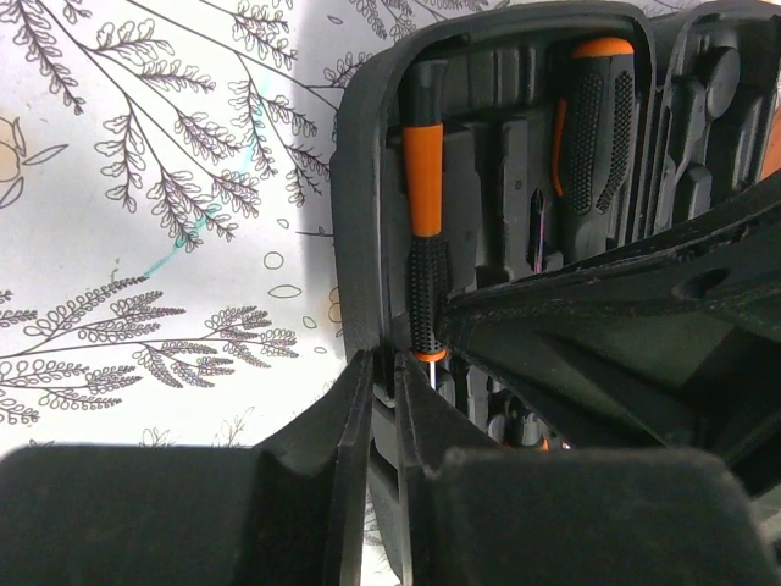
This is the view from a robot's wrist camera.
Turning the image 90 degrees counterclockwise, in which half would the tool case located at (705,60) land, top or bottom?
Top.
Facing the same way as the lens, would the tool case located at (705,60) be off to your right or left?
Right.
